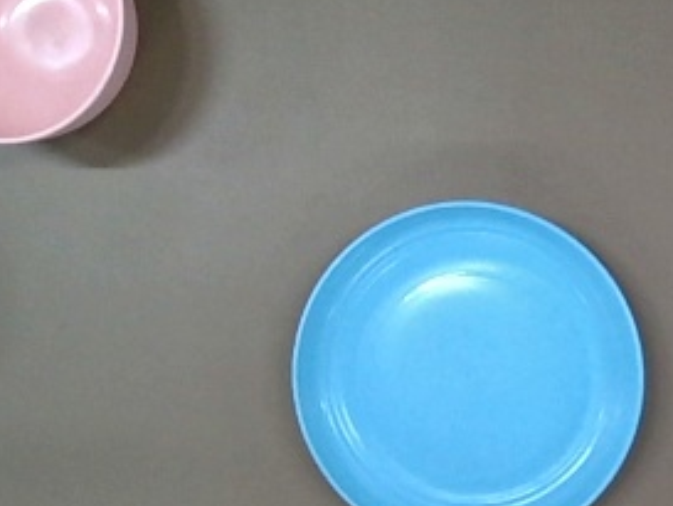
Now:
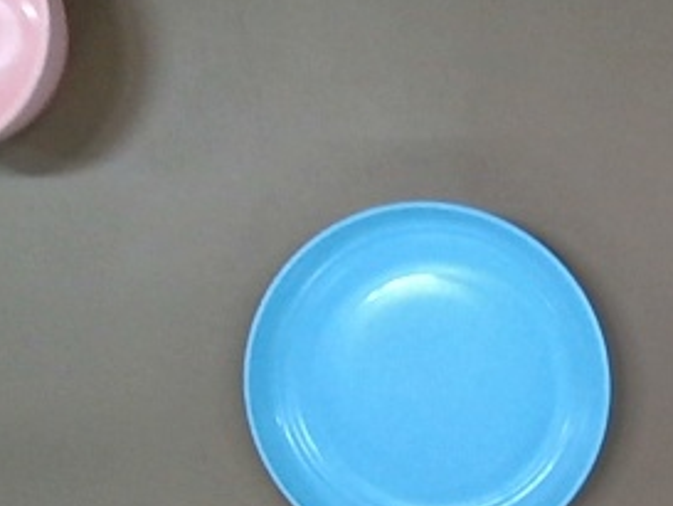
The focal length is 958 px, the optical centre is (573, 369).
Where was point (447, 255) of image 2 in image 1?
[489, 253]
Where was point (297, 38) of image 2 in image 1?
[353, 42]
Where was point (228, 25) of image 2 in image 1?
[287, 29]
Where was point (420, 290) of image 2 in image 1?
[462, 285]
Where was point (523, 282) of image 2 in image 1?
[562, 281]
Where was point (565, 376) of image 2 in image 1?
[600, 372]
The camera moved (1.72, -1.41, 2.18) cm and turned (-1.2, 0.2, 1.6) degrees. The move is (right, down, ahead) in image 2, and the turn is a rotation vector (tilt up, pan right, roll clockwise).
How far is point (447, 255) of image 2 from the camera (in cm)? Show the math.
Match in image 1: (489, 253)
Lens distortion: small
With the camera's turn undone = (489, 253) rotated by (1.2, -0.2, -1.6) degrees = (482, 235)
Parallax in x = 482 − 447 = 35 px
Pixels from centre = 482 − 573 = -91 px
Depth = (focal length × move right − pixels from centre × move ahead) / parallax = (958 × 1.72 − (-91) × 2.18) / 35 = (1647.76 − (-198.38)) / 35 = 1846.14 / 35 = 52.7 cm
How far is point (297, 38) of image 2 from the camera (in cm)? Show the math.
Match in image 1: (353, 42)
Lens distortion: small
With the camera's turn undone = (353, 42) rotated by (1.2, -0.2, -1.6) degrees = (338, 26)
Parallax in x = 338 − 297 = 41 px
Pixels from centre = 338 − 573 = -235 px
Depth = (focal length × move right − pixels from centre × move ahead) / parallax = (958 × 1.72 − (-235) × 2.18) / 41 = (1647.76 − (-512.3)) / 41 = 2160.06 / 41 = 52.7 cm
